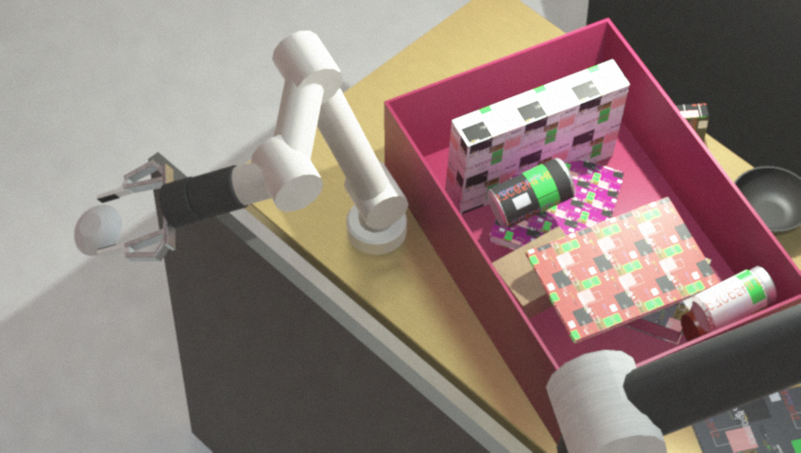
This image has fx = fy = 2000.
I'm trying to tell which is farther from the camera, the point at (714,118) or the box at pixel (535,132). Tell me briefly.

The point at (714,118) is the more distant one.

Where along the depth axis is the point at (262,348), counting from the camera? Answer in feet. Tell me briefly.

Looks like 10.4 feet.

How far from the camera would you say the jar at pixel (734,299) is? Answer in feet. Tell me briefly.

9.5 feet or so.

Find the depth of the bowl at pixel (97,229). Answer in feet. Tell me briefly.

Close to 9.2 feet.

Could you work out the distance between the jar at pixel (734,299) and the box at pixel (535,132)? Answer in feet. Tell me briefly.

Around 1.4 feet.

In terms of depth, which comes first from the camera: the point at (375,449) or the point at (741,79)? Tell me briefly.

Should be the point at (375,449).

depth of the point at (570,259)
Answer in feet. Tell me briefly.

The point at (570,259) sits about 9.7 feet away.

